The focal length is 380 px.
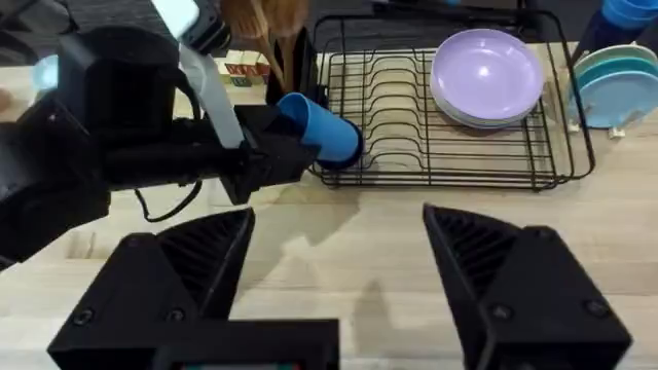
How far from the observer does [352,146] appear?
50.1cm

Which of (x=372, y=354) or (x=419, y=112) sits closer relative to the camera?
(x=372, y=354)

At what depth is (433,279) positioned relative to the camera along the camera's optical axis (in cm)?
55.4

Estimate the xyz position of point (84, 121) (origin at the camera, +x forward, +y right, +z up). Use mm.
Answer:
(264, -175, 41)

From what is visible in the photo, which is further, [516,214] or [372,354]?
[516,214]

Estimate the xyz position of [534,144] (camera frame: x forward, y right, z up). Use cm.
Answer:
(61.7, 32.9, 5.8)

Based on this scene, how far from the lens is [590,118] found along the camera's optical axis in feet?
1.979

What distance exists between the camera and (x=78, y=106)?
0.260 meters

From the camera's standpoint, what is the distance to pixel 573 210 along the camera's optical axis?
57.4 cm

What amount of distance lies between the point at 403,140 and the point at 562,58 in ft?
1.087

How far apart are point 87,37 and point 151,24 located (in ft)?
6.711

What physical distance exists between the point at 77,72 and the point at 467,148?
1.793ft

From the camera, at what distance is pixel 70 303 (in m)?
0.590

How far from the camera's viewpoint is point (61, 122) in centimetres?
26.7

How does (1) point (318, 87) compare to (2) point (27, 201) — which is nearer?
(2) point (27, 201)

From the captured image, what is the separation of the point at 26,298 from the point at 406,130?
0.679 metres

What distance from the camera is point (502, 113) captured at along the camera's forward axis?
1.897 feet

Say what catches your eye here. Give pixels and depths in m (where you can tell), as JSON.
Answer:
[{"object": "blue cup", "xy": [321, 130], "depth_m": 0.445}, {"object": "black wire rack", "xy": [451, 163]}]
